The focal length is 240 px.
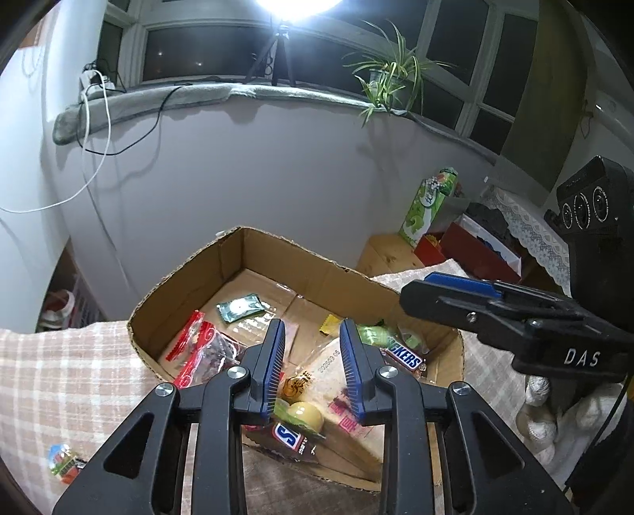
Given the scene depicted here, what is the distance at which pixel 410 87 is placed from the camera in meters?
0.470

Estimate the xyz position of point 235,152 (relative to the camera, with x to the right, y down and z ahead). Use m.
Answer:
(-0.173, -0.249, 0.485)

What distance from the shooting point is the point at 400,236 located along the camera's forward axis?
0.907 meters

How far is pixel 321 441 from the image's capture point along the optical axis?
0.526ft

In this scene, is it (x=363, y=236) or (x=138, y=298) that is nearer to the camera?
(x=138, y=298)

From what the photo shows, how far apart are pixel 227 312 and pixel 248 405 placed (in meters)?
0.172

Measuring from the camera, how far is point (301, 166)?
573 millimetres

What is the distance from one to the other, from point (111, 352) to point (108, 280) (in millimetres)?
558

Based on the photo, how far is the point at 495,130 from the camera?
1.362 m

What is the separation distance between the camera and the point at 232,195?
55.4cm

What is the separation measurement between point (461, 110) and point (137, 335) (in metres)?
2.289

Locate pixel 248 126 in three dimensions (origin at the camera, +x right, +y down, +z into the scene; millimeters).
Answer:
(-139, -297, 454)

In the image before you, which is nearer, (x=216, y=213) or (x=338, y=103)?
(x=338, y=103)

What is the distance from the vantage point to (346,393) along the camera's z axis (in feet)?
0.530

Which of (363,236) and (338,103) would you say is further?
(363,236)

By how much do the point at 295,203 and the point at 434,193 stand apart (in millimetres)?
474

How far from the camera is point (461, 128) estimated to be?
152.3 centimetres
